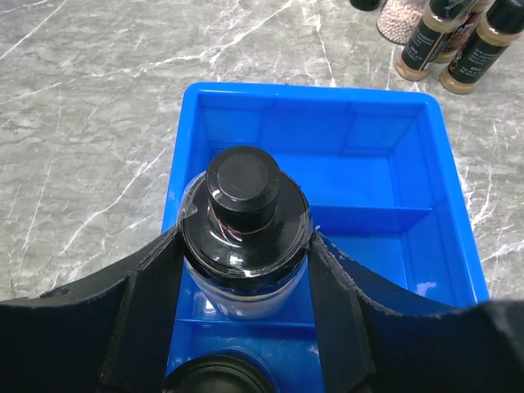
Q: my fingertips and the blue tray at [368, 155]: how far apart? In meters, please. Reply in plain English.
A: Straight-line range from the fingertips to the blue tray at [368, 155]: 0.210 m.
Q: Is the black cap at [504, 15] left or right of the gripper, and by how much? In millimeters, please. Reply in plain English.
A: Relative to the jaws, the side-to-side position of the black cap at [504, 15] is 224 mm to the right.
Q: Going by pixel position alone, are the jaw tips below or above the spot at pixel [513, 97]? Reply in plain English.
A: In the shot, the jaw tips are below the spot at pixel [513, 97].
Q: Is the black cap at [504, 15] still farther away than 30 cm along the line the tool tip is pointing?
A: No.
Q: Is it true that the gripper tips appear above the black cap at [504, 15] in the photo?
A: No.
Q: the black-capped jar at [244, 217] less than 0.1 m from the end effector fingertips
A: Yes.
